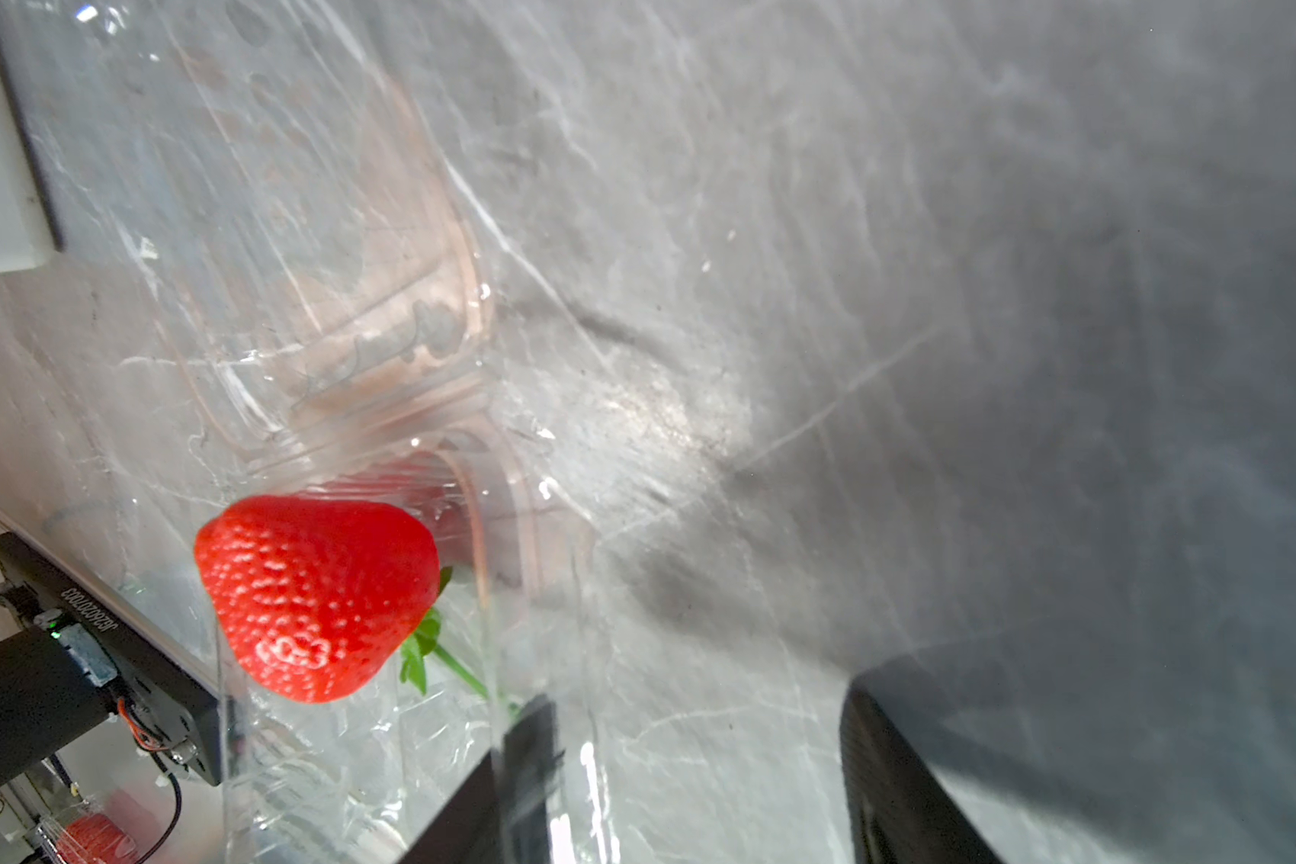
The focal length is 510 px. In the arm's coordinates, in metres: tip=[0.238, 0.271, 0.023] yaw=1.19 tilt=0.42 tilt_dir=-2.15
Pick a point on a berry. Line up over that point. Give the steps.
Berry: at (320, 594)
Going straight down, the gripper lands at: (727, 674)
Offset right in the picture ≈ -0.074 m
Offset up in the picture ≈ 0.017 m
Picture right, in the arm's axes = (cos(yaw), sin(yaw)) = (cos(1.19), sin(1.19)) = (0.372, 0.928)
Picture up, in the arm's axes = (-sin(yaw), cos(yaw)) = (-0.928, 0.372)
Move = offset right * picture right + offset up * picture up = -0.074 * (0.372, 0.928) + 0.017 * (-0.928, 0.372) = (-0.043, -0.062) m
Target = tip + move = (0.238, 0.271) + (-0.043, -0.062) = (0.195, 0.209) m
Length of the move = sqrt((-0.043)^2 + (-0.062)^2) = 0.075 m
Lined up before moving (within 0.02 m)? 0.075 >= 0.02, so no
